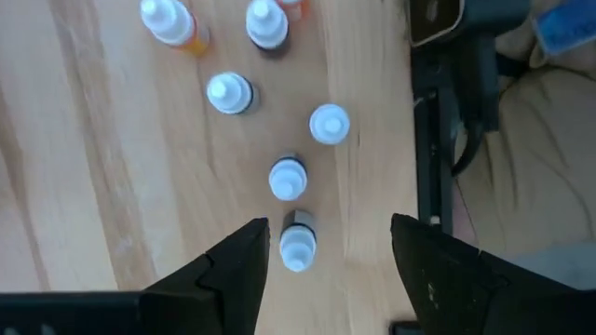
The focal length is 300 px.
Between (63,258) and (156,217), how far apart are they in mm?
65

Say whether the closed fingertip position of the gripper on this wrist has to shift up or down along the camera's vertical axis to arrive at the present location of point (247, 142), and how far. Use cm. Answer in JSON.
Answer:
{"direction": "up", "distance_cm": 3.5}

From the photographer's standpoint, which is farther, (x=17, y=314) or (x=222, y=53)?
(x=222, y=53)

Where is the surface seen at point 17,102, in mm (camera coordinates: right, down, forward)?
(-155, -37, 164)

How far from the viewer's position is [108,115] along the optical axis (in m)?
0.17

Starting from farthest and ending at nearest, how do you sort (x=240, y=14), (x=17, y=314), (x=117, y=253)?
(x=117, y=253)
(x=240, y=14)
(x=17, y=314)

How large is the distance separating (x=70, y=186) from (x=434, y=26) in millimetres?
207

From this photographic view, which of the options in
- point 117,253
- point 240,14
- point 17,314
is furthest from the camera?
point 117,253

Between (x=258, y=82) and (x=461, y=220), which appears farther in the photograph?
(x=461, y=220)

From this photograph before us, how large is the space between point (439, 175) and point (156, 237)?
16.8 centimetres

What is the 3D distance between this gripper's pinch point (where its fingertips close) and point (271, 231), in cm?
7.4

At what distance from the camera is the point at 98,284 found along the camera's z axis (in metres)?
0.18

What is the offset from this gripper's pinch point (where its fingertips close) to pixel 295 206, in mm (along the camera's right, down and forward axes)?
(-13, 1, 64)

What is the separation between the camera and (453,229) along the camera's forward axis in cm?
18.3

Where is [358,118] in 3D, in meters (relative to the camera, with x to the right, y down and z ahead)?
(0.032, -0.028, 0.164)

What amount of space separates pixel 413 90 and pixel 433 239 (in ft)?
0.34

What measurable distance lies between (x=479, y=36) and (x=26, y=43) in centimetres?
21.8

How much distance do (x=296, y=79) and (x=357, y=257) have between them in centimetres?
10.8

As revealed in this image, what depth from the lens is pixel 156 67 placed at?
6.29 inches

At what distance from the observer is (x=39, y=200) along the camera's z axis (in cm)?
17.4

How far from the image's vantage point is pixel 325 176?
17.0 cm

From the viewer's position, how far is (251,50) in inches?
6.21

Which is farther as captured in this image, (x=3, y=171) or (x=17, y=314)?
(x=3, y=171)

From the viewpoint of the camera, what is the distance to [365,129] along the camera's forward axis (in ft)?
0.54

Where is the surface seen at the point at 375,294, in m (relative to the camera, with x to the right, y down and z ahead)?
(0.046, 0.075, 0.183)

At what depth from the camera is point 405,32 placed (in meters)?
0.15

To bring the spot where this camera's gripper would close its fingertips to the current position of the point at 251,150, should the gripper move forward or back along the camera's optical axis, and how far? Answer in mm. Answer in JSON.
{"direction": "forward", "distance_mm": 58}
